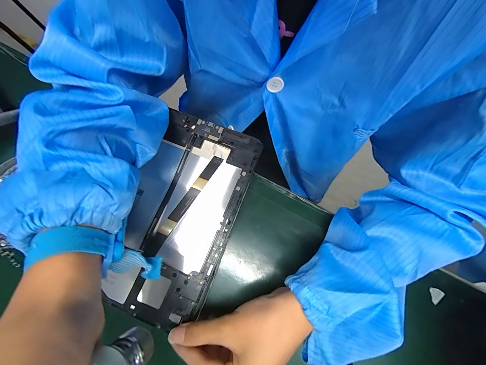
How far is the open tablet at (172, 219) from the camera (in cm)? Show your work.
Edges: (214, 123), (142, 321)
Real size ≈ 25.7 cm
Size in the image = √((214 - 142)² + (321 - 123)²) = 211 px
Focal length ≈ 210 px
Distance = focal length × real size / size in the image = 210 × 25.7 / 211 = 25.6 cm
